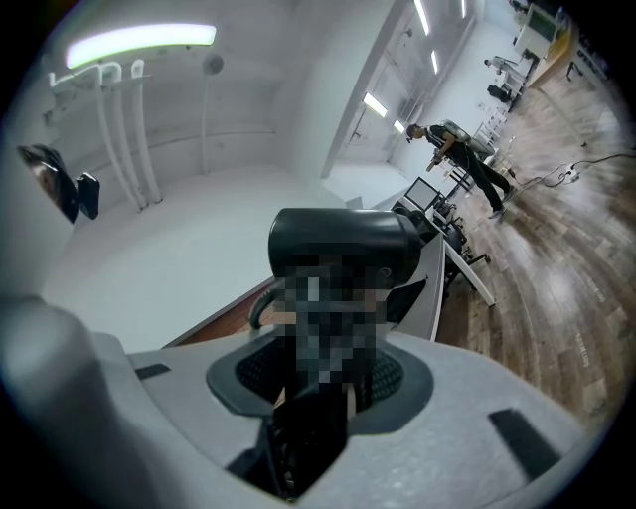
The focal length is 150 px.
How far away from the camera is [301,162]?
1.935 metres

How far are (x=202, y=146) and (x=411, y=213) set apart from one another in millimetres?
2425

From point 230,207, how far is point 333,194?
114.1 centimetres

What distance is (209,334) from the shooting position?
29.99 inches

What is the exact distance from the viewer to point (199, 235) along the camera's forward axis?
1017 mm

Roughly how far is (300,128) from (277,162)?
0.660 m

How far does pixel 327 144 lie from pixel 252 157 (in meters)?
1.122

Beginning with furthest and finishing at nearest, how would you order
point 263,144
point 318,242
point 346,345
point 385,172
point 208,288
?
1. point 385,172
2. point 263,144
3. point 208,288
4. point 318,242
5. point 346,345

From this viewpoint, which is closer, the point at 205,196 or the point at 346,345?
the point at 346,345

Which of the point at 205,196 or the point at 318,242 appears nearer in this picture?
the point at 318,242

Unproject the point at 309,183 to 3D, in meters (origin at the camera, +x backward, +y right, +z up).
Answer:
(-1.936, -0.128, 0.899)

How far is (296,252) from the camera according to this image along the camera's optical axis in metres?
0.098

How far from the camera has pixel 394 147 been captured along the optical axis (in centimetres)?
404.2

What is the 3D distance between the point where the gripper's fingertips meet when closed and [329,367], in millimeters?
39

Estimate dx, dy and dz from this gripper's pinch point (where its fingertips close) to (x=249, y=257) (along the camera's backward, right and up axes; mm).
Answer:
(-953, -509, -10)

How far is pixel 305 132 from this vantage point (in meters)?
1.662

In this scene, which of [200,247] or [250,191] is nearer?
[200,247]

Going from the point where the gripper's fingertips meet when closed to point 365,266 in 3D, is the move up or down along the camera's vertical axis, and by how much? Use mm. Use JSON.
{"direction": "up", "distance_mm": 41}

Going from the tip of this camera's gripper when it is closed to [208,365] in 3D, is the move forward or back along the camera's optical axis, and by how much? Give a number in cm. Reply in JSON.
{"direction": "back", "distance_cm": 6.1}

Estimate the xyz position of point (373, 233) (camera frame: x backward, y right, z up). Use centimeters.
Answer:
(-9.9, 3.7, 1.1)

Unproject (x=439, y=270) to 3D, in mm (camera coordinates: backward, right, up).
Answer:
(-624, 600, -106)

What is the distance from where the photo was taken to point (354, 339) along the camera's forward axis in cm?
7.8

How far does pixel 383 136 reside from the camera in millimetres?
3300

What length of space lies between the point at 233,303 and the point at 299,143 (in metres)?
2.056

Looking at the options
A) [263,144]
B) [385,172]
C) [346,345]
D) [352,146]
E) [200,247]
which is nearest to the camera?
[346,345]

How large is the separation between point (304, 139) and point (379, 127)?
2.580 m

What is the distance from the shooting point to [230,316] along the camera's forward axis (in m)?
0.884
